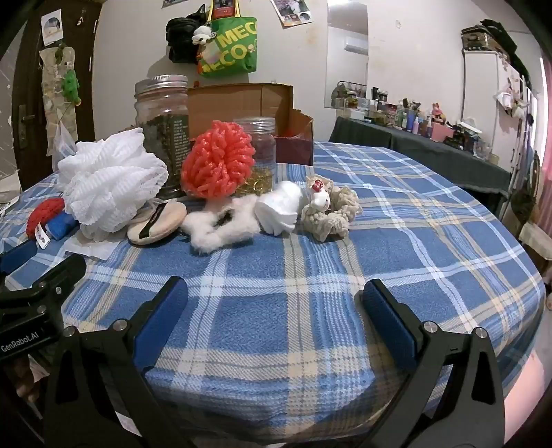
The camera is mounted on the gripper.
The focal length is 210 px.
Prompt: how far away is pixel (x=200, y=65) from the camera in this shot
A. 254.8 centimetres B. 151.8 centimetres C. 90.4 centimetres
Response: C

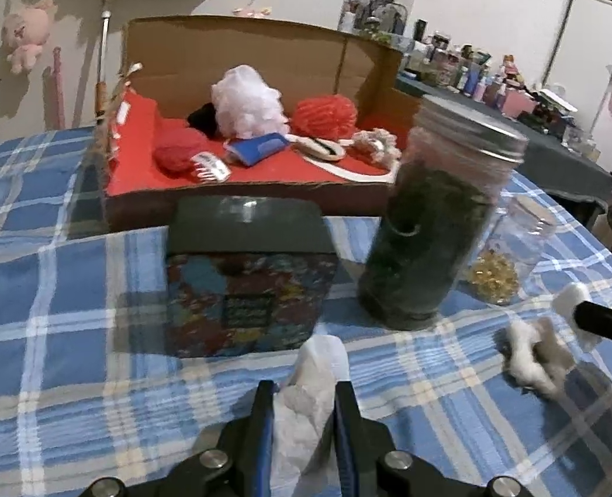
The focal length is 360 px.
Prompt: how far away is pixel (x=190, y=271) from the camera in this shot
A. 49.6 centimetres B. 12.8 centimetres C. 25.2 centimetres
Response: B

